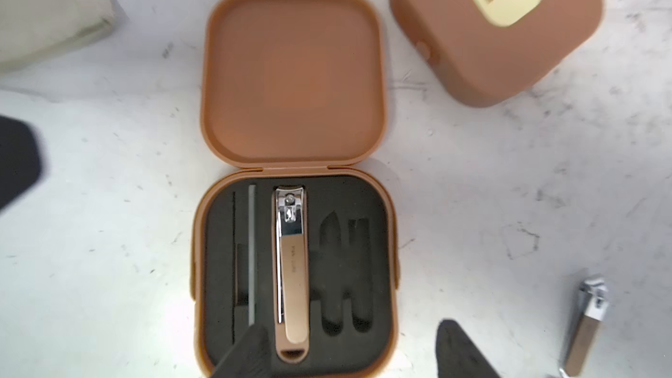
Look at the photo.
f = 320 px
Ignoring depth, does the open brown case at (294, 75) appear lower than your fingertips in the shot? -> No.
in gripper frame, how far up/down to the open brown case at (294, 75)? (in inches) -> It's 1.7 inches up.
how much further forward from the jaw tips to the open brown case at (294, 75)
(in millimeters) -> 134 millimeters.
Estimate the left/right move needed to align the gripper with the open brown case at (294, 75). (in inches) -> Something like 1.4 inches left.
